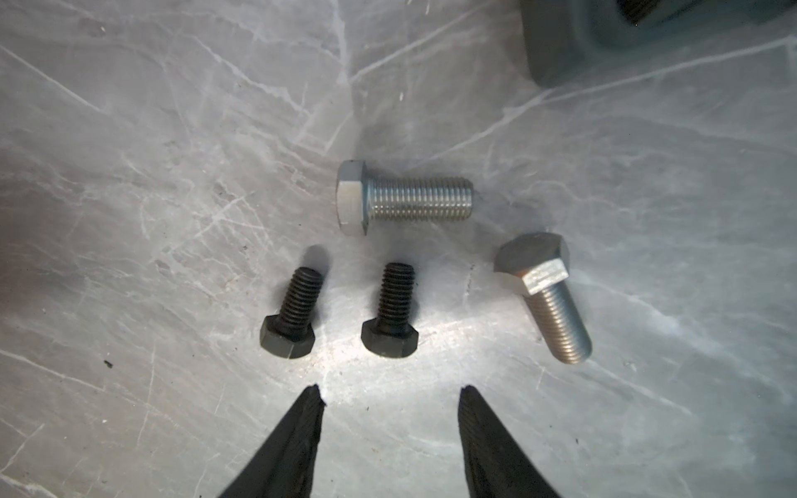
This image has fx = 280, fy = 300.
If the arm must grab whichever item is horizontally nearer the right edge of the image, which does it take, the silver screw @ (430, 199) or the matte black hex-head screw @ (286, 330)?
The silver screw.
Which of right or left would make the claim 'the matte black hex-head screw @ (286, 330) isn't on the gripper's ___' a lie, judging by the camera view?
Left.
